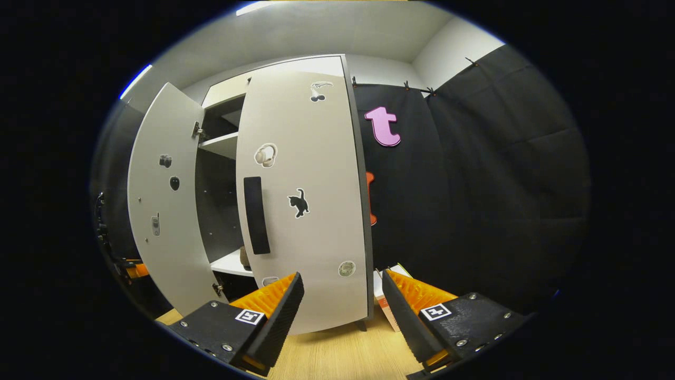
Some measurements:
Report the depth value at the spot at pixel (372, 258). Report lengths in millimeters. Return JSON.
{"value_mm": 402}
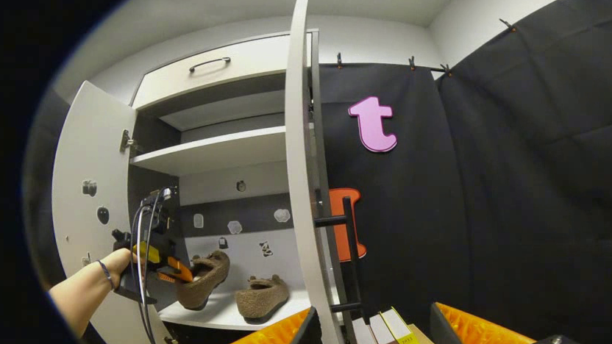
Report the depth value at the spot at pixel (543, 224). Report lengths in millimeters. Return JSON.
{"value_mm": 491}
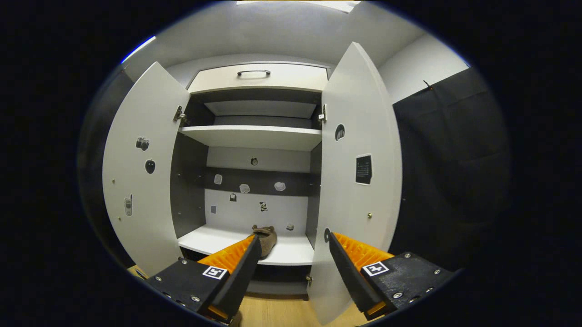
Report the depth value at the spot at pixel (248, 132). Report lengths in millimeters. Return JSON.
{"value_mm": 470}
